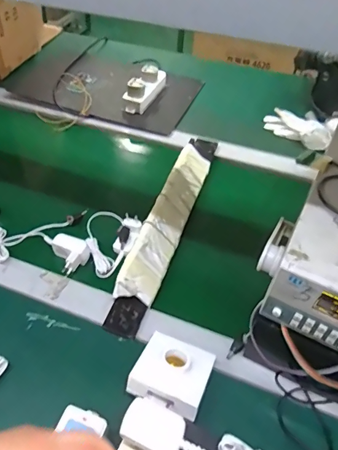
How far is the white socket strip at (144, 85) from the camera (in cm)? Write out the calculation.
Endpoints: (158, 68), (124, 111)
Real span: about 13.7 cm
Apparent span = sqrt((158 - 124)^2 + (111 - 68)^2) = 55 px
Focal length: about 400 px
Distance from the camera = focal length * real span / apparent span = 400 * 13.7 / 55 = 99.6 cm
